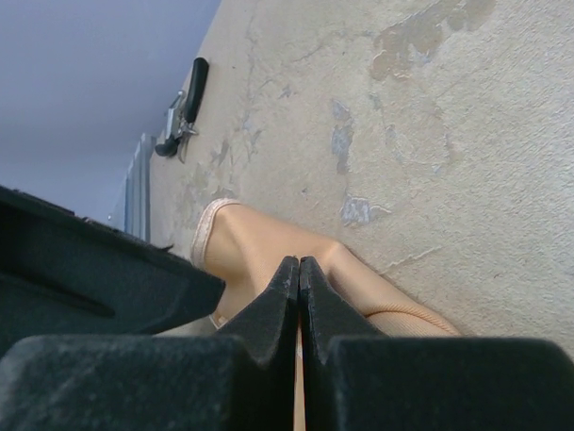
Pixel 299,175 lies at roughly 20.9 cm from the camera.
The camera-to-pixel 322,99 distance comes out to 20.5 cm.
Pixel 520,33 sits 11.9 cm from the camera.
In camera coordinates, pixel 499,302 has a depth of 10.7 cm.
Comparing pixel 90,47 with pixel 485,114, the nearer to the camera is pixel 485,114.
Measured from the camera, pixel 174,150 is 41.1 cm away.
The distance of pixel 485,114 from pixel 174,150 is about 33.7 cm.
